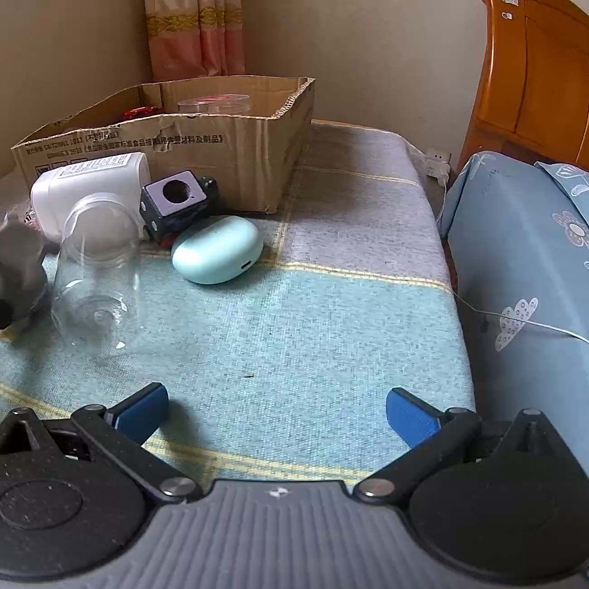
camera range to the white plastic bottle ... 181 mm.
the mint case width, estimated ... 56 mm.
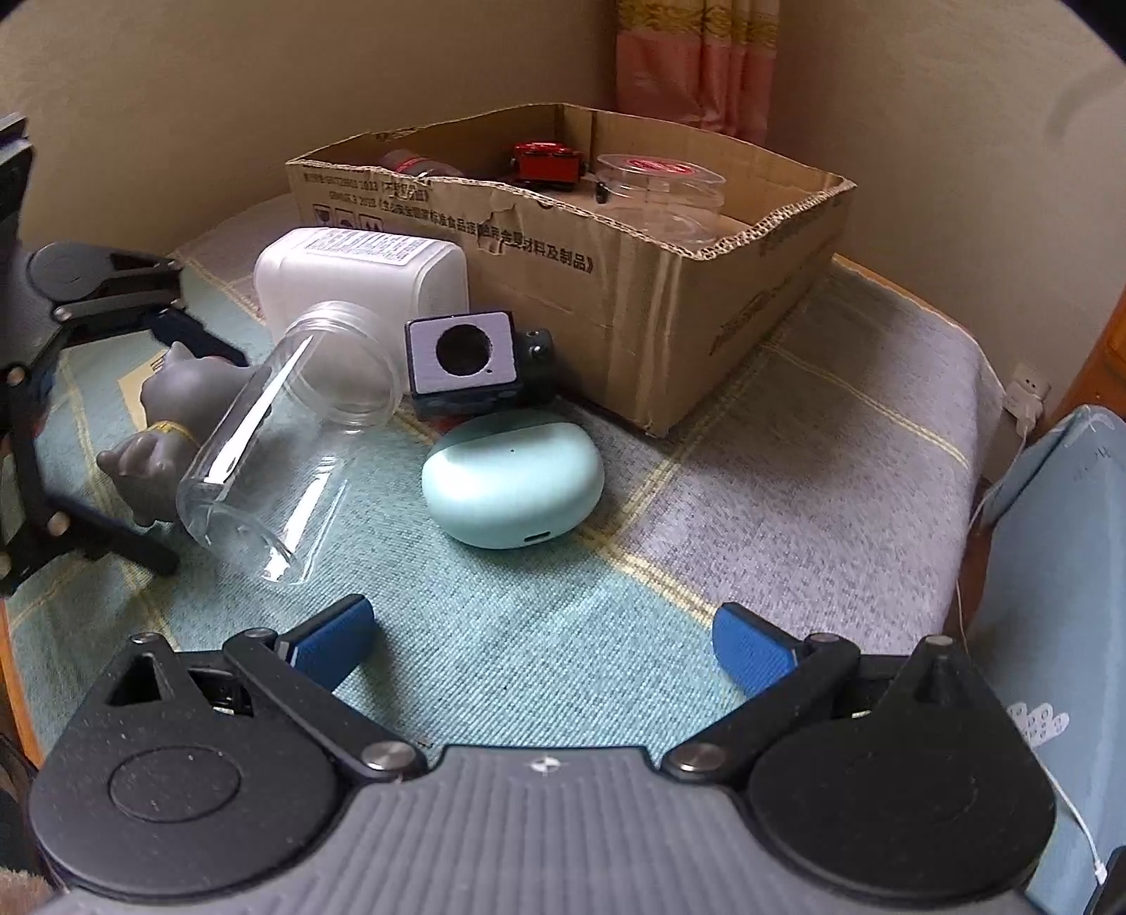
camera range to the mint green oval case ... 155 mm.
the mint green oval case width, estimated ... 58 mm.
